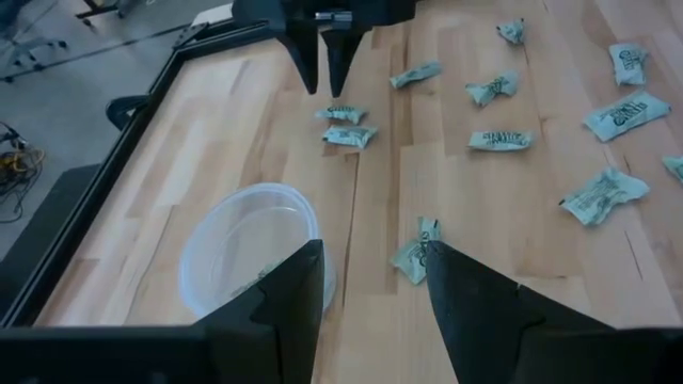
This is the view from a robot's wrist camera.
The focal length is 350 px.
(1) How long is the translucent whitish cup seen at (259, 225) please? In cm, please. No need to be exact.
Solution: 10 cm
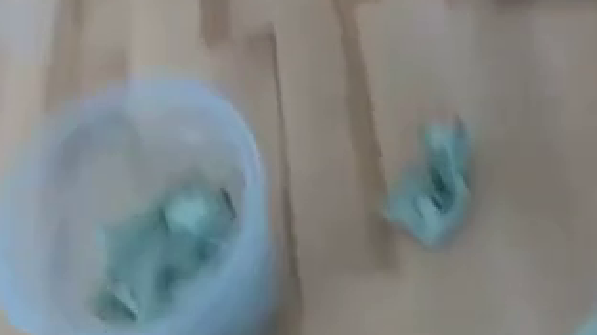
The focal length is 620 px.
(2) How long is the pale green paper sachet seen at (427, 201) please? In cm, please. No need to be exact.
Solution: 5 cm
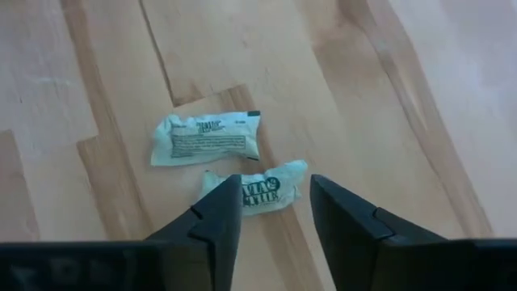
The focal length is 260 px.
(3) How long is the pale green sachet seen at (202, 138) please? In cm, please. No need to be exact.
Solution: 5 cm
